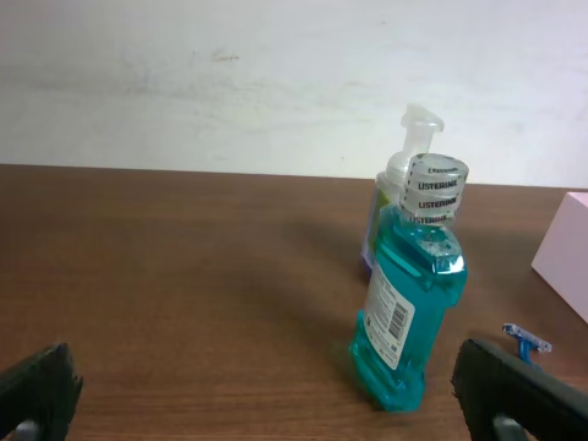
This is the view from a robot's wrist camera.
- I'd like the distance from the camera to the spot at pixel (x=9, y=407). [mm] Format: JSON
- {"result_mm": 68}
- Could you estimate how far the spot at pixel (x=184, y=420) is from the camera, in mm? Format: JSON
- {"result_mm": 256}
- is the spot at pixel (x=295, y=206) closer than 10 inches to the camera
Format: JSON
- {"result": false}
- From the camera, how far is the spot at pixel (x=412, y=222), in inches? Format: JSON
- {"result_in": 9.5}
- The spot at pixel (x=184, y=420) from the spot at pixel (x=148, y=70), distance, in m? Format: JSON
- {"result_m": 0.459}
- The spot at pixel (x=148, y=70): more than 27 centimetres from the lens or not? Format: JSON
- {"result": true}
